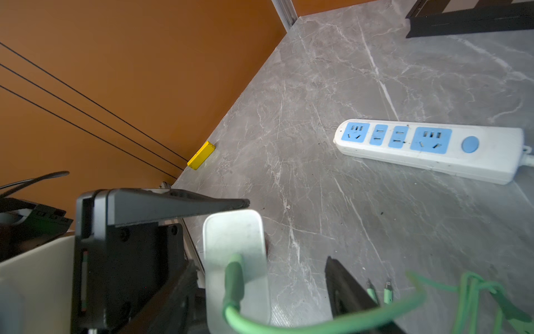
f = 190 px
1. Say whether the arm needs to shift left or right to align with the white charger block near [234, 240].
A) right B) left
B)
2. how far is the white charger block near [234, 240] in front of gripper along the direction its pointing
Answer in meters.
0.006 meters.
